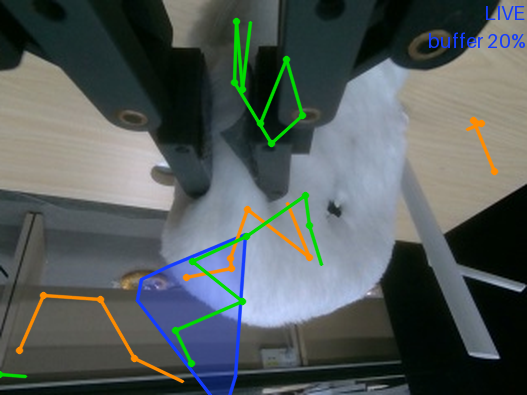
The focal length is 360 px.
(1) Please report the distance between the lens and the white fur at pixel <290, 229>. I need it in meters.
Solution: 0.12
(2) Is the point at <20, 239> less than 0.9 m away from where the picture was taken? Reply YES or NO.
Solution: NO
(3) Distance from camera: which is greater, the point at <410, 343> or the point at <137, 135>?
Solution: point at <410, 343>
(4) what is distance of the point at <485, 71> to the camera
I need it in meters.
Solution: 0.37
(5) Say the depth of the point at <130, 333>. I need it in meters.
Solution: 1.44
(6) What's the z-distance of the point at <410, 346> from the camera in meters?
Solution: 1.34
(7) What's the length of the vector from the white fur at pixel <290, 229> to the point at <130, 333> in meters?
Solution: 1.53
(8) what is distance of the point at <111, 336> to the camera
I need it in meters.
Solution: 1.40
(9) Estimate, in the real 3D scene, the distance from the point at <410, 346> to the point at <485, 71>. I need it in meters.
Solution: 1.24
